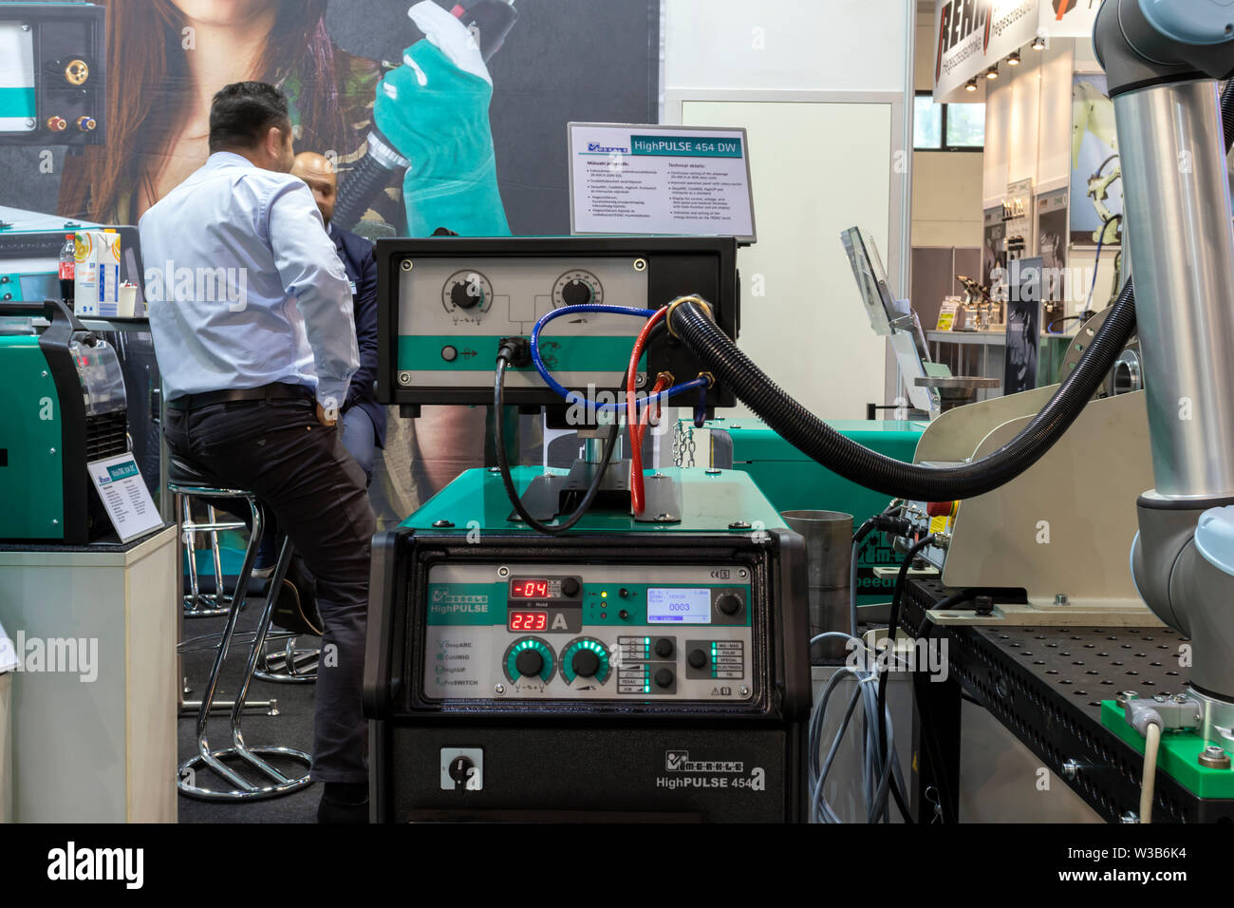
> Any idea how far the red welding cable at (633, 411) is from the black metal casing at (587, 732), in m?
0.372 meters.
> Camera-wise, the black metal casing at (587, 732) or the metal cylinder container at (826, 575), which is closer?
The black metal casing.
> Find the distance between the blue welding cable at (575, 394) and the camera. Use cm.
182.6 centimeters.
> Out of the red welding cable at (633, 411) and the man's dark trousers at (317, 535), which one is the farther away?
The man's dark trousers.
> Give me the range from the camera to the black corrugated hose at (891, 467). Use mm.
1746 millimeters.
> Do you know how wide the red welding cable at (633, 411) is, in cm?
1.2 centimeters.
